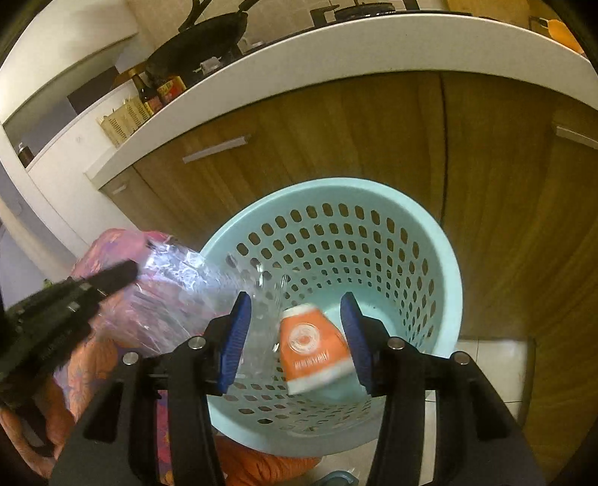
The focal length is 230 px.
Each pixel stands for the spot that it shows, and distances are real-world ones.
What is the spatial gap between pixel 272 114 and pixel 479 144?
8.98 inches

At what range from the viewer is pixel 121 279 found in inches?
5.05

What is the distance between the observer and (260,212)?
0.281 meters

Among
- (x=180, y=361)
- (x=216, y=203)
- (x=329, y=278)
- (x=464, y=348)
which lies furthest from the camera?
(x=464, y=348)

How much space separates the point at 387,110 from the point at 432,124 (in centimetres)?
4.8

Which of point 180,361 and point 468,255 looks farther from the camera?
point 468,255

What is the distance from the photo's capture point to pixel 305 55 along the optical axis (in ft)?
0.502

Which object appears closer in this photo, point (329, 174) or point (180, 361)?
point (180, 361)

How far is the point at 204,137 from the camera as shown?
11.55 inches

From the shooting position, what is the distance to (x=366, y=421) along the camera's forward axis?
4.15 inches

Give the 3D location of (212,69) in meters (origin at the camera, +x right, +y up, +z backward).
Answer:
(-0.153, 0.311, -0.307)

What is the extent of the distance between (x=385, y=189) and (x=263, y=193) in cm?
20.5

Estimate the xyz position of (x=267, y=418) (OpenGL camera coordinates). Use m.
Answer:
(-0.028, -0.155, -0.161)

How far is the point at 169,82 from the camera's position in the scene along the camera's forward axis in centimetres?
68.5

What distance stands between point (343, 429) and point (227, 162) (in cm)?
35.2

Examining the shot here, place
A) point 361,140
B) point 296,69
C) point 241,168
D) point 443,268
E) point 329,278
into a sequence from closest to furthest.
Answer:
point 443,268 → point 296,69 → point 361,140 → point 241,168 → point 329,278

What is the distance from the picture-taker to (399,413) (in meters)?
0.046

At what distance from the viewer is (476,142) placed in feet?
0.544

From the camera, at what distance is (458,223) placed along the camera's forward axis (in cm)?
25.6

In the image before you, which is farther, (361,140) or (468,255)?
(468,255)

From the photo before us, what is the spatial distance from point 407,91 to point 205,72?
0.348 m

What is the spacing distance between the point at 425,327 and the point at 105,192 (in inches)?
38.42

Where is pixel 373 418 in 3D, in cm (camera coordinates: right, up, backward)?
(4.5, -10.6, -10.6)
